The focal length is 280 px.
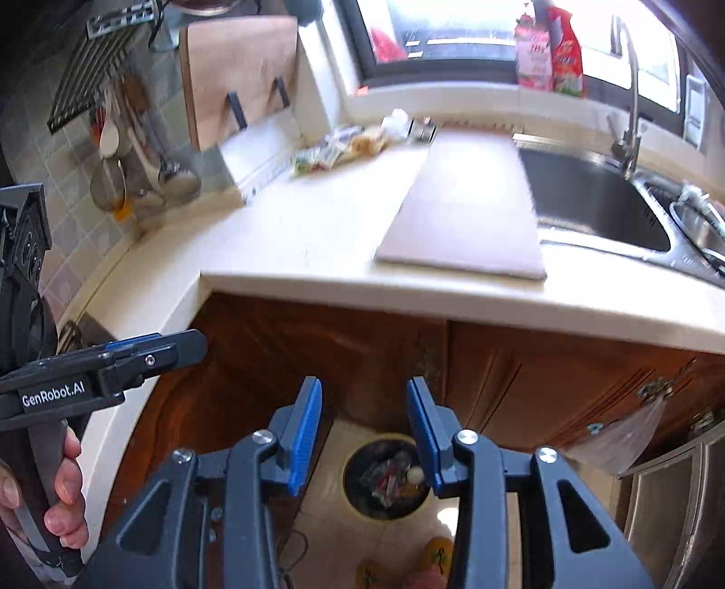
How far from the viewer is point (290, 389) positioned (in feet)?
2.147

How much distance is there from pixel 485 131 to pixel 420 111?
18.1 centimetres

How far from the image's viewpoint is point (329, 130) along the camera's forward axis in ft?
1.875

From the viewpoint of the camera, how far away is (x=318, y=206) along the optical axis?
385 mm

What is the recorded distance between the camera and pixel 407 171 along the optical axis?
1.322 feet

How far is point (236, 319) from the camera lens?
459 mm

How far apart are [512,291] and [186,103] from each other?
50.0 centimetres

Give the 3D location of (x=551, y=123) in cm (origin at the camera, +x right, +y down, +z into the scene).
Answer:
(44.9, -44.8, 43.0)

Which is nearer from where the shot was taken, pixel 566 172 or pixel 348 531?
pixel 566 172

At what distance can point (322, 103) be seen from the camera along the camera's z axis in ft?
1.689

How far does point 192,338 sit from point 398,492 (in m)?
0.785

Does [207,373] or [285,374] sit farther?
[285,374]

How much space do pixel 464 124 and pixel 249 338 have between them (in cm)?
68.2

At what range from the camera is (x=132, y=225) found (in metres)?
0.612

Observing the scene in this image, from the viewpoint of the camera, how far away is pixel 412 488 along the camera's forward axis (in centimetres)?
68.7

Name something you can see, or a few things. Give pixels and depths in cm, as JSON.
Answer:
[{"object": "flat board", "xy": [466, 217], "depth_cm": 27.9}, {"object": "sink", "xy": [589, 204], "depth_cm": 45.0}, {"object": "wooden cabinet doors", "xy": [543, 376], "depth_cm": 31.3}]

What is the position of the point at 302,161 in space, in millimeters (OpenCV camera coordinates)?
(-128, -313, 514)

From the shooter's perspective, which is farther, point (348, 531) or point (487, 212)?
point (348, 531)
